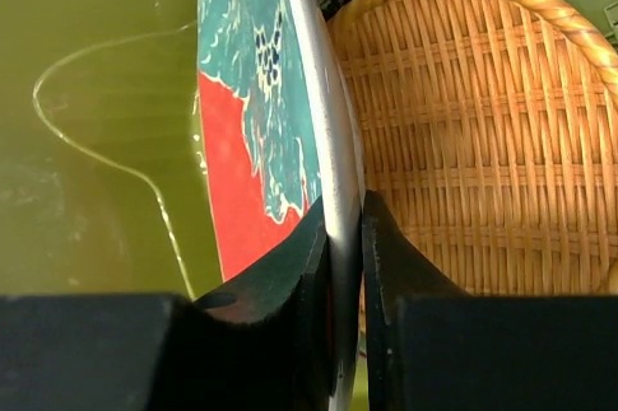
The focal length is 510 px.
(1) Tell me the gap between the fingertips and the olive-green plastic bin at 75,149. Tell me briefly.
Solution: Measured at the fingertips, my distance to the olive-green plastic bin at 75,149 is 218 millimeters.
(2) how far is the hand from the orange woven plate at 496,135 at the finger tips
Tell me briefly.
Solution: The separation between the fingertips and the orange woven plate at 496,135 measures 93 millimeters.
